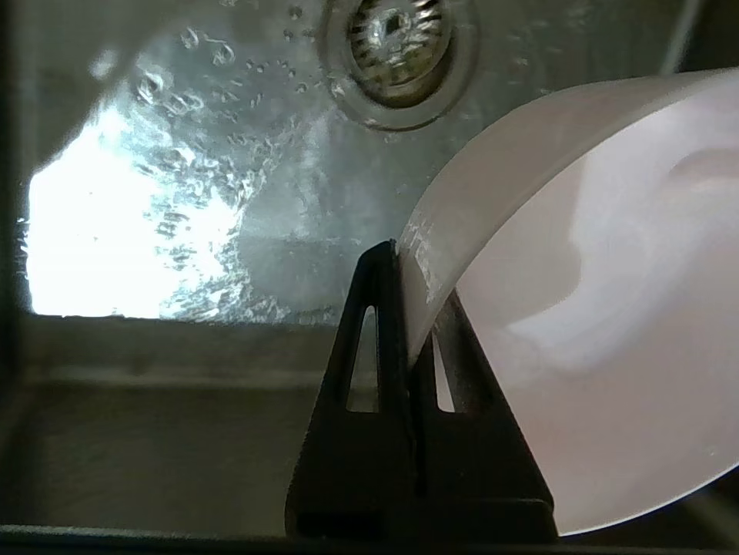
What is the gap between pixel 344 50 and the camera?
34.9 cm

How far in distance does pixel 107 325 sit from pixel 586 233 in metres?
0.314

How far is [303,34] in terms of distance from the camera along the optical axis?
1.103ft

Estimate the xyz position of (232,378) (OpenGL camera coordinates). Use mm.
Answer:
(-106, -78, -382)

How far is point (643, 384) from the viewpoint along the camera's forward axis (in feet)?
0.573

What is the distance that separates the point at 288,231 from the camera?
374 millimetres

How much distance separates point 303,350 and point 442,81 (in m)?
0.233

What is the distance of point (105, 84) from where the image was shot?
0.305m

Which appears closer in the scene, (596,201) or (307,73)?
(596,201)

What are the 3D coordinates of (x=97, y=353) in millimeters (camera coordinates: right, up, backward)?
(-193, -54, -346)

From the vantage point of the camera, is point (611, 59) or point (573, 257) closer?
point (573, 257)

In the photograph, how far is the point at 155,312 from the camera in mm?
354

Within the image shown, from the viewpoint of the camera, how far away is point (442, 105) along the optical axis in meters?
0.385

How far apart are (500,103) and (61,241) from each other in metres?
0.335

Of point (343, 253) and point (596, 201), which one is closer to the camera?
point (596, 201)

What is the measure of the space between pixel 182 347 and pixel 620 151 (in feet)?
1.035

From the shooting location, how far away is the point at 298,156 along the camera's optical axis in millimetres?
360
